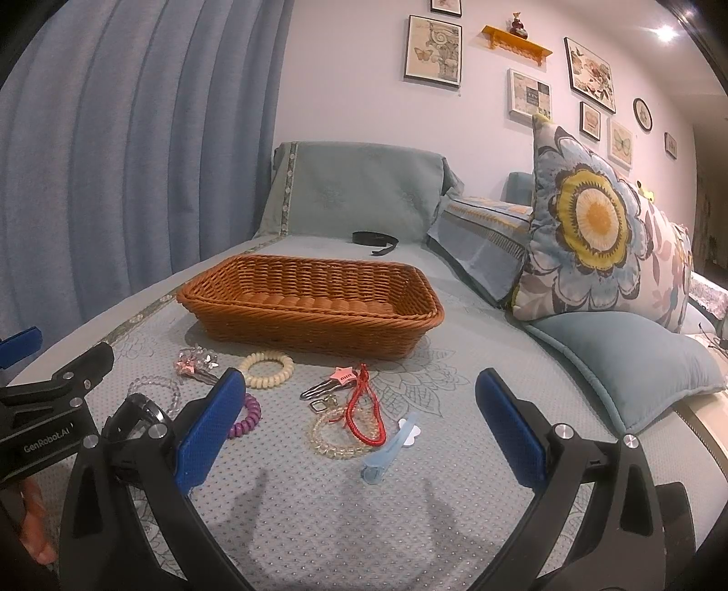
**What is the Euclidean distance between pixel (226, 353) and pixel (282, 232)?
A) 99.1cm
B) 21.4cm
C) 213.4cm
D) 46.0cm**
A

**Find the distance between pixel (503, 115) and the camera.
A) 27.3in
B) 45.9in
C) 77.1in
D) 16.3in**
B

